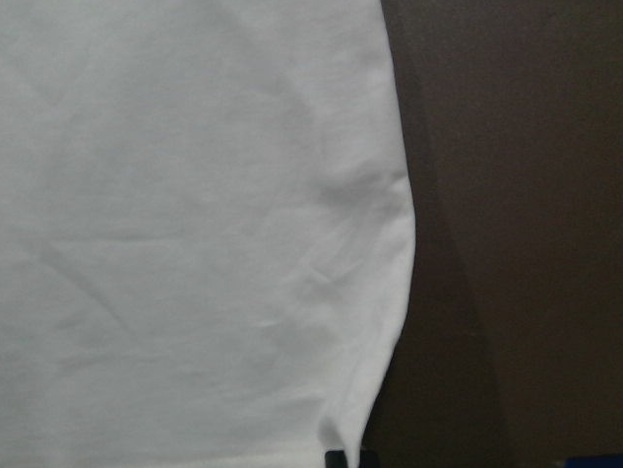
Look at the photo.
The distance from the camera to the spot at (508, 421) is 17.5 cm.
Looking through the camera, the spot at (426, 127) is about 17.9 cm away.
From where the picture was taken, the spot at (141, 255) is about 19.0 cm away.
The vector from the spot at (141, 255) to the spot at (508, 421) has a length of 16.0 cm.
From the viewpoint of this photo, the spot at (339, 396) is 18.0 cm away.
